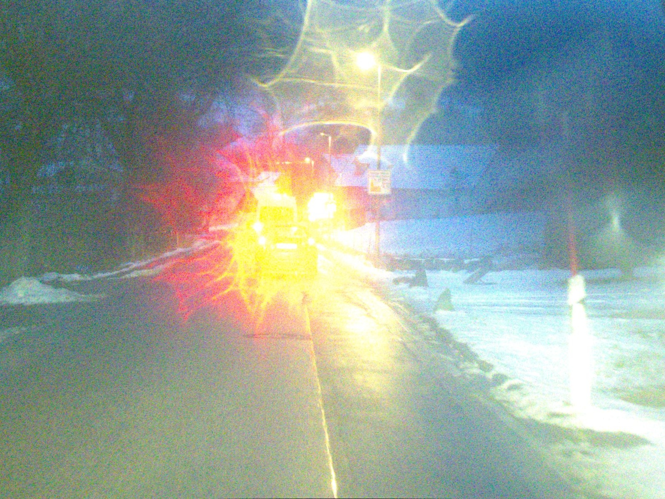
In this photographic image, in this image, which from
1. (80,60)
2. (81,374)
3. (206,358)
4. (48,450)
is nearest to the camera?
(48,450)

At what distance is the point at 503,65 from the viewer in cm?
1128

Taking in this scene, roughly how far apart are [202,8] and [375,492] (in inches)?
911

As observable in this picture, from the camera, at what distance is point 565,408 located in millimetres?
11324

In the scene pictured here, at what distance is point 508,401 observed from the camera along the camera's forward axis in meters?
12.8

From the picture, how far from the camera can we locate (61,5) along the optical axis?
28.8 m

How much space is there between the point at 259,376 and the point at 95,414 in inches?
115

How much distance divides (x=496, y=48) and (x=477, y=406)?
3090mm

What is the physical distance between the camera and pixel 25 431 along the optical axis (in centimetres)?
1073

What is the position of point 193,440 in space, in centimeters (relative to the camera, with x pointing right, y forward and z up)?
(-100, 1025, -137)

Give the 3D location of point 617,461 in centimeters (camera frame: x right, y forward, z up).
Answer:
(188, 941, -139)

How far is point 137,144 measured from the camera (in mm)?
68578

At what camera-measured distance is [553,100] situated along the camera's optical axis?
1133 cm

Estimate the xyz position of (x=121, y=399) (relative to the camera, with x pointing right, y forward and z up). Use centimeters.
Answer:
(-184, 1243, -130)

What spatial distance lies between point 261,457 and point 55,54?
20.9 m

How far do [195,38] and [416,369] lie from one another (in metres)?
15.0

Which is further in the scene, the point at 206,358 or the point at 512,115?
the point at 206,358

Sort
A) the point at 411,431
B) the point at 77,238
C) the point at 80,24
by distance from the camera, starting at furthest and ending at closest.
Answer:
the point at 77,238, the point at 80,24, the point at 411,431

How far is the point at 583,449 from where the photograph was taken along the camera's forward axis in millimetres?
9923

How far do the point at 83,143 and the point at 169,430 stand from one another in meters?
19.4

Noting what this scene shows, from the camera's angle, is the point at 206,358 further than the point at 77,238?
No

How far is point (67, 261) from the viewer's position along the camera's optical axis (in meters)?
43.9

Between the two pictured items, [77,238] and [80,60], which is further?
[77,238]
